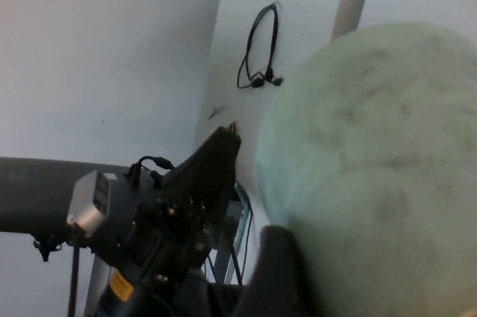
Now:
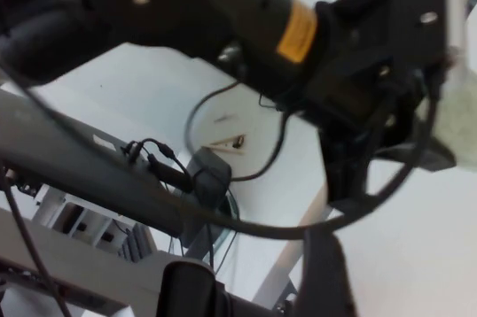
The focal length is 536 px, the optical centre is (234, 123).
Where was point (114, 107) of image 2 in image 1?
[121, 137]
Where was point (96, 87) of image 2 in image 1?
[97, 124]
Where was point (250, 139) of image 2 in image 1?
[239, 124]
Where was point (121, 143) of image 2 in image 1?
[123, 170]
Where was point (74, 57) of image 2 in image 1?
moved
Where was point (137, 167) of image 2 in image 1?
[142, 188]
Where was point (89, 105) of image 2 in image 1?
[98, 143]
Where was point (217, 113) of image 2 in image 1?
[209, 110]
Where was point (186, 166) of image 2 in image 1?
hidden
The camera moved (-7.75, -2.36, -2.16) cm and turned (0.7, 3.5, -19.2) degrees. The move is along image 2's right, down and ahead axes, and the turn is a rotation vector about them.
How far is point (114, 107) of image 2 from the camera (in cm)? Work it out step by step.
Same point in image 1: (121, 137)
Lens distortion: small
Without the rotation = (121, 137) rotated by (-0.7, -3.5, 19.2) degrees = (88, 100)
Shift in x = 88 − 114 = -26 px
Pixels from centre = 88 − 234 = -146 px
Depth = (focal length × move right − pixels from centre × move ahead) / shift = (536 × (-7.75) − (-146) × (-2.16)) / (-26) = (-4154 − 315.36) / (-26) = -4469.36 / (-26) = 171.9 cm
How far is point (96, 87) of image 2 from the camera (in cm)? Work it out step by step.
Same point in image 1: (97, 124)
Lens distortion: small
Without the rotation = (97, 124) rotated by (-0.7, -3.5, 19.2) degrees = (69, 79)
Shift in x = 69 − 96 = -27 px
Pixels from centre = 69 − 234 = -165 px
Depth = (focal length × move right − pixels from centre × move ahead) / shift = (536 × (-7.75) − (-165) × (-2.16)) / (-27) = (-4154 − 356.4) / (-27) = -4510.4 / (-27) = 167.1 cm
